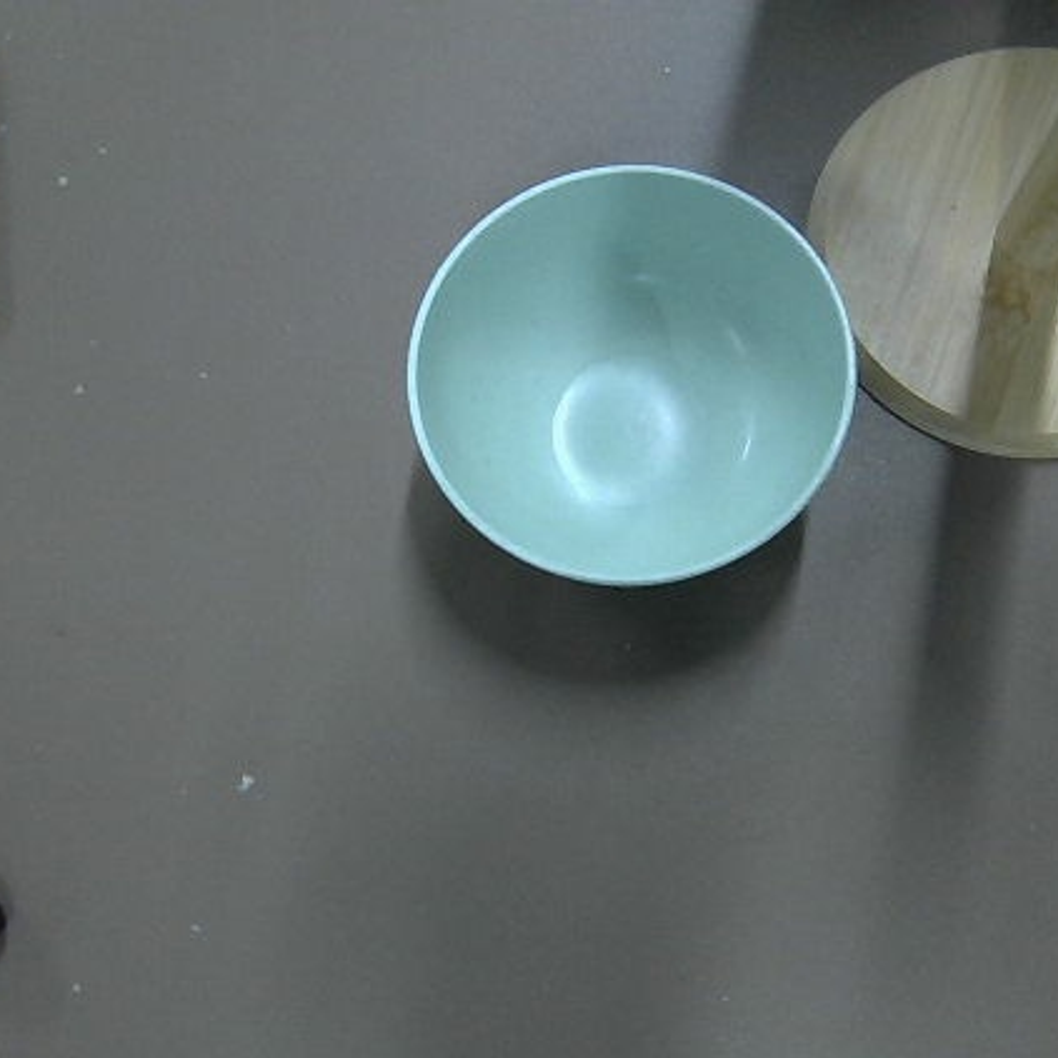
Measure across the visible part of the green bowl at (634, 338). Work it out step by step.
Physical size: about 13.2 cm
Opposite edges: (408, 375), (854, 375)
Apparent size = 854 - 408 = 446 px
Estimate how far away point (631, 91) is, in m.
0.43
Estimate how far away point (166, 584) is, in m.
0.40
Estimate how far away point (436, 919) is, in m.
0.37
